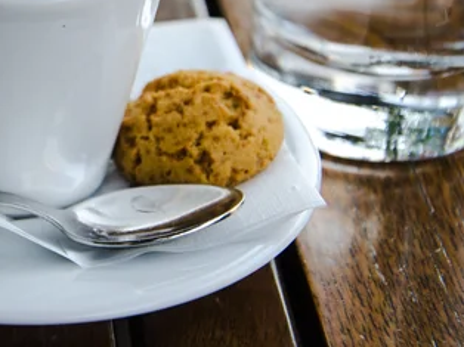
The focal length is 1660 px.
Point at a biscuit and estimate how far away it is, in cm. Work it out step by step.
Location: (198, 130)
Opposite edges: (116, 143), (281, 120)
Apparent span = √((281 − 116)² + (143 − 120)²) = 167 px
Actual span ≈ 3.5 cm
Distance from the camera = focal length × actual span ÷ apparent span = 1660 × 3.5 ÷ 167 = 34.8 cm
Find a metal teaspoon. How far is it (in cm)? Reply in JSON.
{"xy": [73, 220], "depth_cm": 33.3}
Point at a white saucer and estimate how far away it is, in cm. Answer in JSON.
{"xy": [34, 272], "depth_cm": 31.9}
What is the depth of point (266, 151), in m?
0.345
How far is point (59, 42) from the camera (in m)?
0.317
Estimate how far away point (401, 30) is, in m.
0.390
